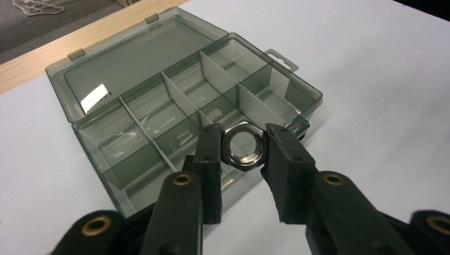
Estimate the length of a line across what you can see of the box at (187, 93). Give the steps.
Physical span ≈ 19.8 cm
Opposite edges: (81, 143), (269, 56)
Span in pixels = √((269 - 81)² + (143 - 56)²) = 207 px
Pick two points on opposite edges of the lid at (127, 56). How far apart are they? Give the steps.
Physical span ≈ 20.2 cm
Opposite edges: (58, 96), (196, 17)
Span in pixels = √((196 - 58)² + (96 - 17)²) = 159 px
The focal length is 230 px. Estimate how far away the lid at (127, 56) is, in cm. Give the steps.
Distance = focal length · physical span / span in pixels = 230 · 20.2 / 159 = 29.2 cm
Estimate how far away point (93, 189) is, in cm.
21.6
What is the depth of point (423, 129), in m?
0.235
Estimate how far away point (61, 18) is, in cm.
153.4
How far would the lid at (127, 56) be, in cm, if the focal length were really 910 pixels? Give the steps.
Distance = focal length · physical span / span in pixels = 910 · 20.2 / 159 = 115.6 cm
